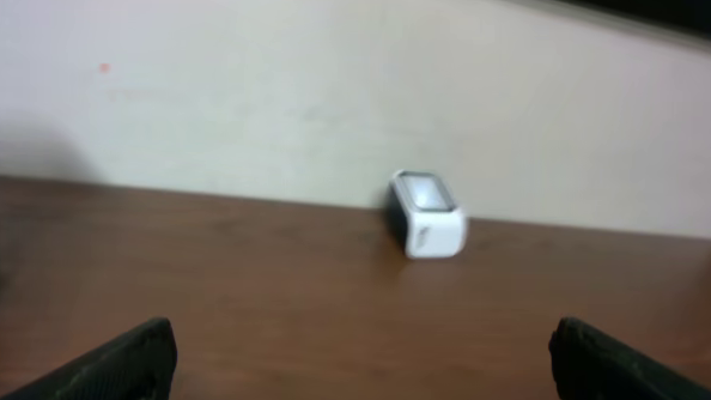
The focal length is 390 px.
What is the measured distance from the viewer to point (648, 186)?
2.503ft

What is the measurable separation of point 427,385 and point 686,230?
0.839m

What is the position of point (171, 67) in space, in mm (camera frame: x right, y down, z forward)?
(-246, -177, 522)

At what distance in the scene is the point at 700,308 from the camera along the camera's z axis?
55.4cm

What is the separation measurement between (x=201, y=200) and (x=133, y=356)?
0.525 metres

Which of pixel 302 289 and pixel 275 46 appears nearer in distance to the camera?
pixel 302 289

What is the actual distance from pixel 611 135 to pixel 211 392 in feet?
2.457

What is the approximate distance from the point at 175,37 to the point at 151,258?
287 mm

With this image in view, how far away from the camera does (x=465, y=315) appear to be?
0.436m

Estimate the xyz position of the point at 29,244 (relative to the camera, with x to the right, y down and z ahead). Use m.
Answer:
(-0.343, 0.047, 0.409)

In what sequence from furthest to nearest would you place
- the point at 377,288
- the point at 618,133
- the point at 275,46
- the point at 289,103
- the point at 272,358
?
1. the point at 618,133
2. the point at 289,103
3. the point at 275,46
4. the point at 377,288
5. the point at 272,358

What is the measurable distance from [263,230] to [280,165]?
0.405ft

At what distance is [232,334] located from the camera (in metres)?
0.349

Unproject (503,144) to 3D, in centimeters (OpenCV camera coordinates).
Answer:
(25.3, -9.5, 66.2)

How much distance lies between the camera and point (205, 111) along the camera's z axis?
0.553 m

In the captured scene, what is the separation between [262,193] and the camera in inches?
24.46

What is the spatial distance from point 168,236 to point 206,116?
0.605ft

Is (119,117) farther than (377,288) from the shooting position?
Yes

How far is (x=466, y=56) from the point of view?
0.587 meters

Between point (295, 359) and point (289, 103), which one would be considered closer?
point (295, 359)

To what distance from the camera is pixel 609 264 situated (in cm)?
63.3

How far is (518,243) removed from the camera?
641 millimetres

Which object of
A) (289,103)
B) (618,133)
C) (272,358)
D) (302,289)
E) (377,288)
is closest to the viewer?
(272,358)
